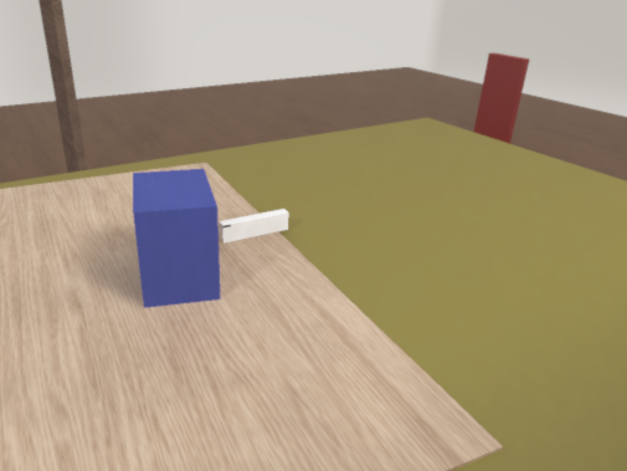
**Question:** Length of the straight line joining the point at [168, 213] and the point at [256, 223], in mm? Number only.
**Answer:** 144

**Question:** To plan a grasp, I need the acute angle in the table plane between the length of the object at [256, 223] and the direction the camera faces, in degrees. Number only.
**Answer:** 57

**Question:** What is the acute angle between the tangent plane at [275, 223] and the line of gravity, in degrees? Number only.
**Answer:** 0

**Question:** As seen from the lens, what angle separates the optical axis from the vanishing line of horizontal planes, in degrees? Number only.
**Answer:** 26

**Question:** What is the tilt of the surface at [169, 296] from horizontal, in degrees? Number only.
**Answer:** 90

